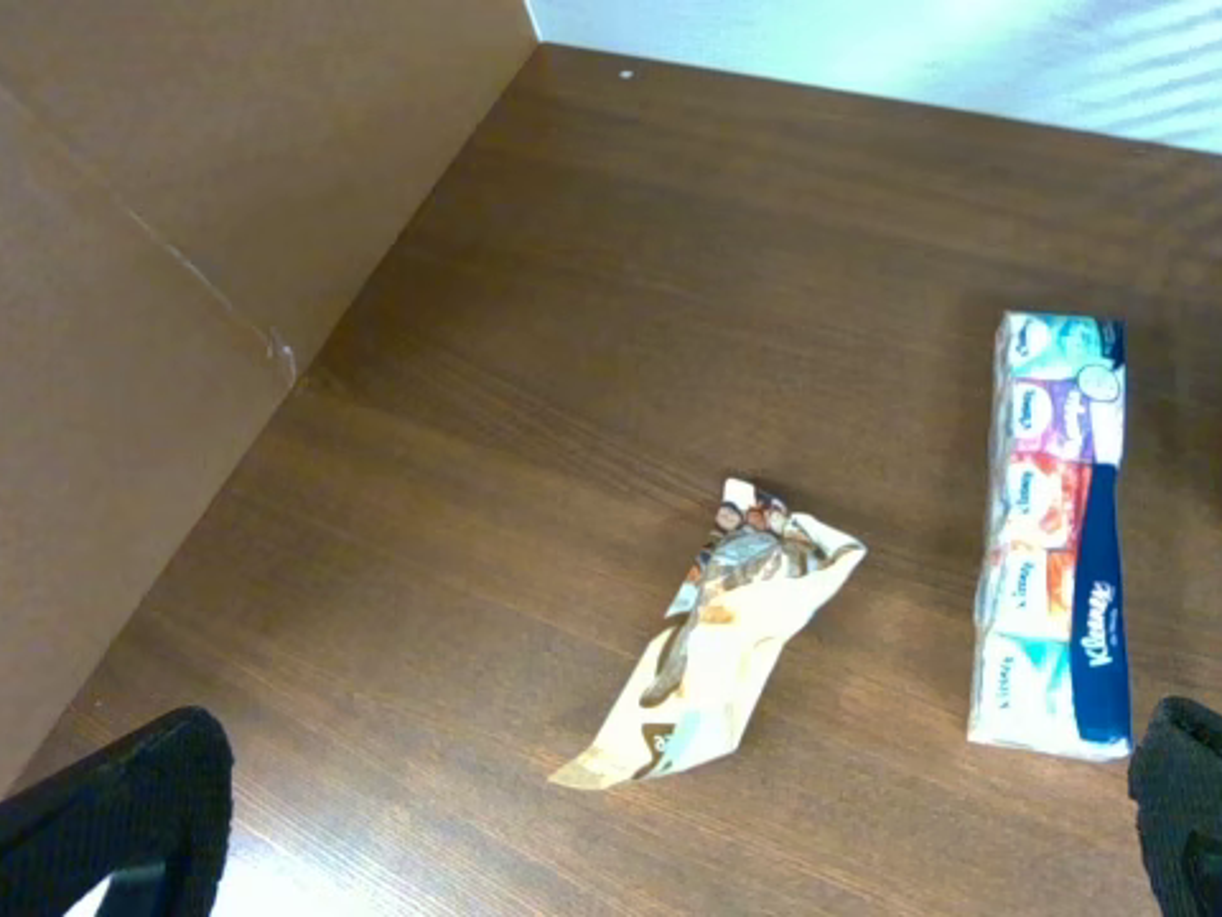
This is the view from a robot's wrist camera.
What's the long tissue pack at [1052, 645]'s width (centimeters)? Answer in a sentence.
The width across the long tissue pack at [1052, 645] works out to 6.7 centimeters.
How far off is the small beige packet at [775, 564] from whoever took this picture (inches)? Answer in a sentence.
From the lens, the small beige packet at [775, 564] is about 18.9 inches away.
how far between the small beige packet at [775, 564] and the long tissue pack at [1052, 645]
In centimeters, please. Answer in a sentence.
The real-world distance between the small beige packet at [775, 564] and the long tissue pack at [1052, 645] is approximately 15.5 centimeters.
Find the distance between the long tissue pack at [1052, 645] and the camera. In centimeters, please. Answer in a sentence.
The distance between the lens and the long tissue pack at [1052, 645] is 43.5 centimeters.
